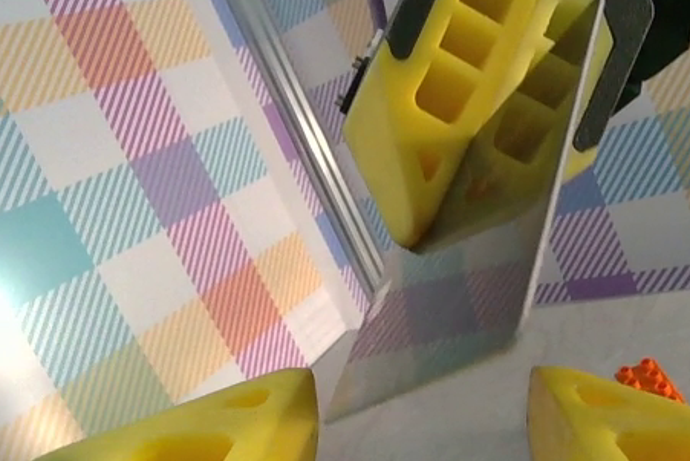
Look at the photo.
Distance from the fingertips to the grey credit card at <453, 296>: 2 centimetres.
